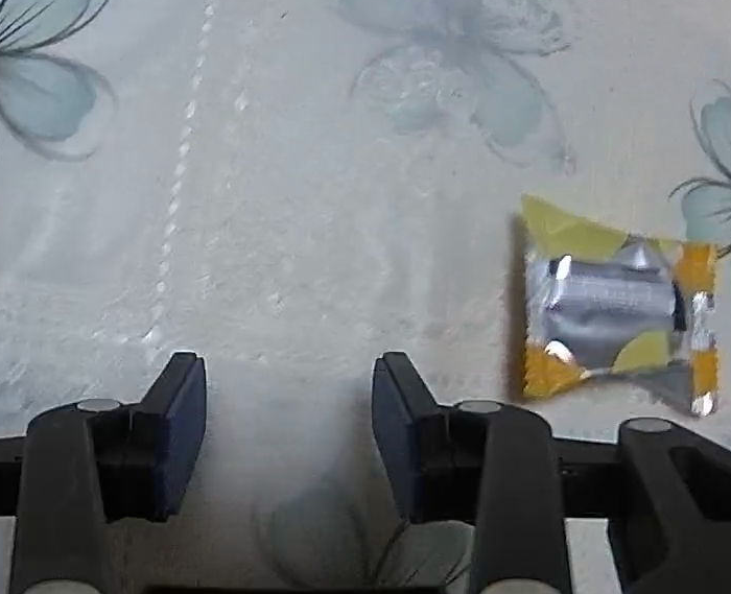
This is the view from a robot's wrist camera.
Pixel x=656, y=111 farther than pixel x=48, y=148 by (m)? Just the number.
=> 0.05
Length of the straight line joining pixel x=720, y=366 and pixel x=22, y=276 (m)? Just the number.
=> 0.21
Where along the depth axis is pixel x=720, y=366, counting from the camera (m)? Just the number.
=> 0.23
